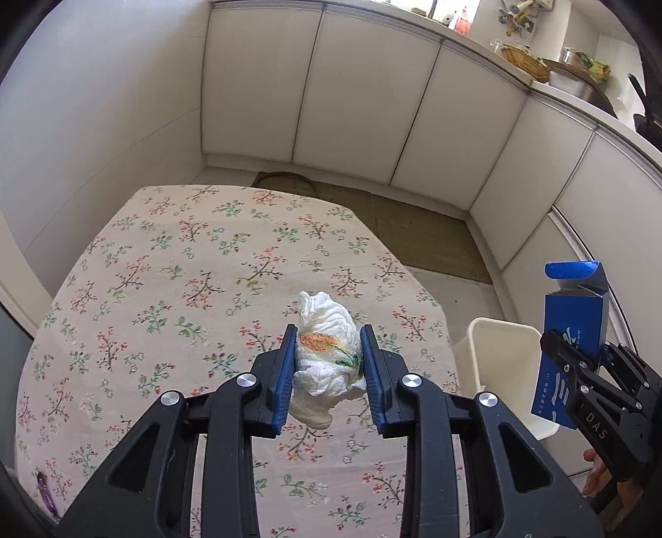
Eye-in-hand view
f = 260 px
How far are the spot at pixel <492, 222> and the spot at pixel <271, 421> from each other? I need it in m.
I'd say 1.072 m.
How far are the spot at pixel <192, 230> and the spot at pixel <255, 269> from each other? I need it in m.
I'd say 0.132 m.
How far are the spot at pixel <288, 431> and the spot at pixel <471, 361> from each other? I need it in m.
I'd say 0.270 m.
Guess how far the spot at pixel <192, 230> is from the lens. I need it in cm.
That's 35.8 cm.
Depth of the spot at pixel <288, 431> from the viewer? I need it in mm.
Approximately 221 mm.
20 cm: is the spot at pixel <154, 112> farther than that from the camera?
Yes
